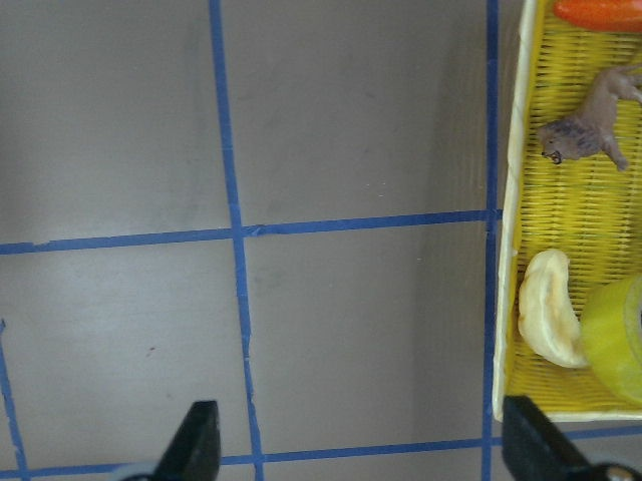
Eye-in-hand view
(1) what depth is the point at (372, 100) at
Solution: About 41.0 cm.
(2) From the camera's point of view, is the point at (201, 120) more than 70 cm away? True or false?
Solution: False.
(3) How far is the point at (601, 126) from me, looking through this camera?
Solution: About 38.1 cm.
